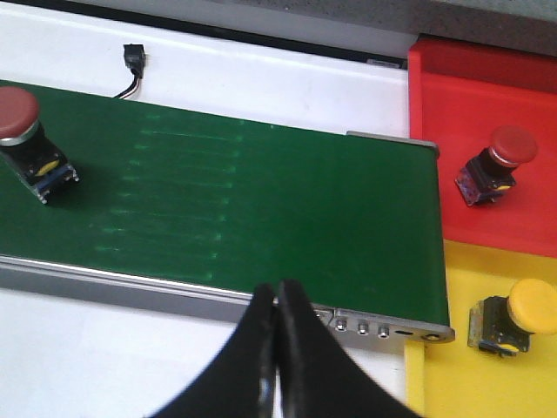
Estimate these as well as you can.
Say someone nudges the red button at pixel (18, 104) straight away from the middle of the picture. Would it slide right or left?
left
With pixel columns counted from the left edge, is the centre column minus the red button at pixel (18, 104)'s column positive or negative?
positive
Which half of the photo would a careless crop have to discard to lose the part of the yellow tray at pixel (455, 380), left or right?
right
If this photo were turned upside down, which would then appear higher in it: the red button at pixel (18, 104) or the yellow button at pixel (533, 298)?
the yellow button
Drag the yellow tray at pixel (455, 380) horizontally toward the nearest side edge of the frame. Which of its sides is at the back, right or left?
left
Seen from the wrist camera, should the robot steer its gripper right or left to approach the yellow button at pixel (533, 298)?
right
